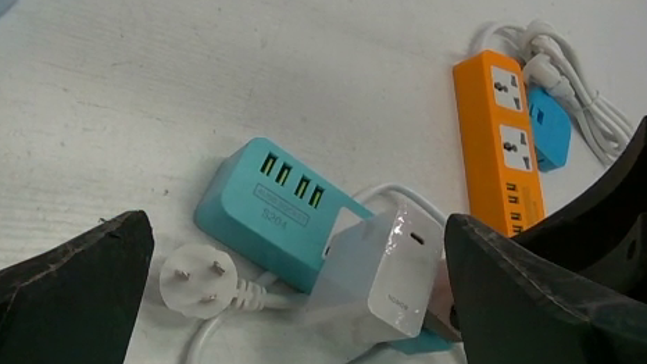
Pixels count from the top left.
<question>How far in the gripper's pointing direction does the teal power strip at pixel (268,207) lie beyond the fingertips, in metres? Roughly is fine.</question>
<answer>0.07</answer>
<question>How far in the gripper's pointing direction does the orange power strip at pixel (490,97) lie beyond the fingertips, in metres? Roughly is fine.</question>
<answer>0.22</answer>
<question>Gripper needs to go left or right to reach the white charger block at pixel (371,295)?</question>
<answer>right</answer>
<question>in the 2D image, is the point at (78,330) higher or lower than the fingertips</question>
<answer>lower</answer>
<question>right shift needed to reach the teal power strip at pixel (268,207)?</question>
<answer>nope</answer>
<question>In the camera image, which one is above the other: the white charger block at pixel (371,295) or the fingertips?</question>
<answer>the fingertips</answer>
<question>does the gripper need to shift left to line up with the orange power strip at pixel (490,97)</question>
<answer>nope</answer>
